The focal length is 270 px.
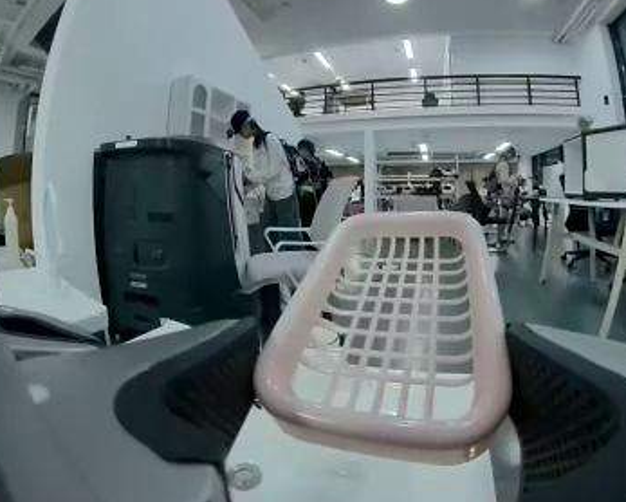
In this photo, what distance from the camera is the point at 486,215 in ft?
9.745

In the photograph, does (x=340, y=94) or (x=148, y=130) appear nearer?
(x=148, y=130)

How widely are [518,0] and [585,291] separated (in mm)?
6200

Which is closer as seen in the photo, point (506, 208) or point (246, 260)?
point (246, 260)

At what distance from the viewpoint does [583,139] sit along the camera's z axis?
108.0 cm

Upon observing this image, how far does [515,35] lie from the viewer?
3844mm

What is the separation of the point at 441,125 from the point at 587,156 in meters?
4.481

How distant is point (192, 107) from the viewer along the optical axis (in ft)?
7.514

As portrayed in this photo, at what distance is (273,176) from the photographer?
7.401 feet

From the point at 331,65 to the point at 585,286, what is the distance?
280.20 inches

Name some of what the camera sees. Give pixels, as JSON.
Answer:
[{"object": "pink basket", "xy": [386, 329]}]

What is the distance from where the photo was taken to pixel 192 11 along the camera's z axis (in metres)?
2.156

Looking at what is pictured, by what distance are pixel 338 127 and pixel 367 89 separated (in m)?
1.285

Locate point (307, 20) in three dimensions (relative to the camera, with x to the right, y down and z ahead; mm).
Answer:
(-414, -5525, 5284)

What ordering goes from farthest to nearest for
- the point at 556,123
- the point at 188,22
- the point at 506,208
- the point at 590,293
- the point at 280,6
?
the point at 280,6, the point at 556,123, the point at 506,208, the point at 188,22, the point at 590,293

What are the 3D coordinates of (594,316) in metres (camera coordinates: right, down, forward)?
(1.672, 0.512, 1.142)

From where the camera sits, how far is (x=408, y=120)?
5.166m

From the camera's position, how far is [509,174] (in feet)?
10.217
